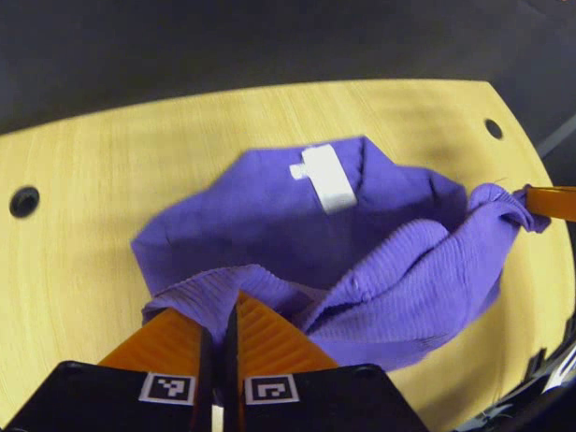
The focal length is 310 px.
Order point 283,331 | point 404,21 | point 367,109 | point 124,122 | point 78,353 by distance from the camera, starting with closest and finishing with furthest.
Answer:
point 283,331 → point 78,353 → point 404,21 → point 124,122 → point 367,109

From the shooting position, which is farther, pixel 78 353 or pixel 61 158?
pixel 61 158

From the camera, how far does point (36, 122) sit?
0.311 metres

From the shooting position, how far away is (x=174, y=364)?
85 millimetres

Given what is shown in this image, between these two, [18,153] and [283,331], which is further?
[18,153]

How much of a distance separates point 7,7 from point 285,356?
1.168 feet

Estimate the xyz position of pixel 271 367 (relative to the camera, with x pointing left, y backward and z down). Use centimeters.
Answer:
(0.2, -9.1, 5.9)

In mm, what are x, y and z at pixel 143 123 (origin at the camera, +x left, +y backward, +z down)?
(206, -376, -150)

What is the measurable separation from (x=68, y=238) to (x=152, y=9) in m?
0.322

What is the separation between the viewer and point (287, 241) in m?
0.352

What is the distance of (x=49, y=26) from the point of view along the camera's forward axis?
0.522 feet

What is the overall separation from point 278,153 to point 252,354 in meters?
0.327

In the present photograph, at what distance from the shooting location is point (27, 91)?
233 millimetres

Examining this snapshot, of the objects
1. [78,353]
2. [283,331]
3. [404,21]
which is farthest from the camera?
[404,21]

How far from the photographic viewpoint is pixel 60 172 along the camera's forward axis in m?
0.324

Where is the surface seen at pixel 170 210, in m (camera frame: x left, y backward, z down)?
(0.138, -0.335, -0.005)

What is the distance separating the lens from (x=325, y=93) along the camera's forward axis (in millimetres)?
458

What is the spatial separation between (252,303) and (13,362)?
37.0 cm

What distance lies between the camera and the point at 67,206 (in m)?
0.313

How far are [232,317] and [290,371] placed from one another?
4.4 cm

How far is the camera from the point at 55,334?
25.3cm

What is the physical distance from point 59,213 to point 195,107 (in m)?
0.266

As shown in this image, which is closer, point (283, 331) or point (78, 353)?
point (283, 331)
